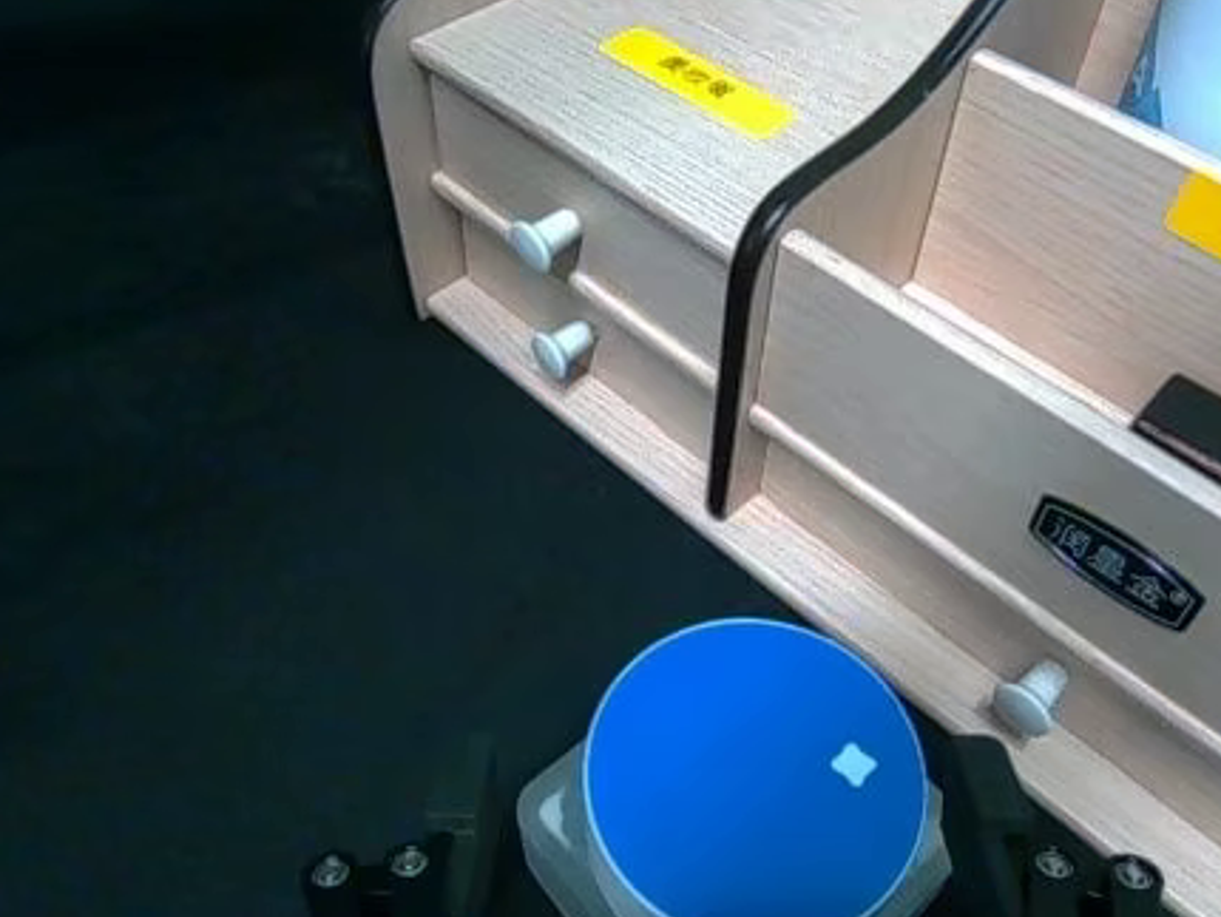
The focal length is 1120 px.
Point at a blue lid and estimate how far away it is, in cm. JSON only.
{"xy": [756, 793], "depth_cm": 17.0}
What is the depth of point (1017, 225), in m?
0.234
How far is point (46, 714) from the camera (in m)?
0.233
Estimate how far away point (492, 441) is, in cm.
28.5
